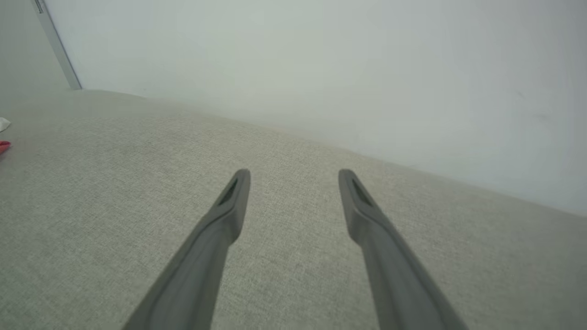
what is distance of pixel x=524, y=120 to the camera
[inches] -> ~13.8 in
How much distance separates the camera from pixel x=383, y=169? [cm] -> ~30.0 cm
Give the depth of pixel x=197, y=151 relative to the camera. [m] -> ~0.286 m
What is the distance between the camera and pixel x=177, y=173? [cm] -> ~24.7 cm
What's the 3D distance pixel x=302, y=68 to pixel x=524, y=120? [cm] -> ~39.2 cm
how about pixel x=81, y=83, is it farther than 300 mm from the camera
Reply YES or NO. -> YES
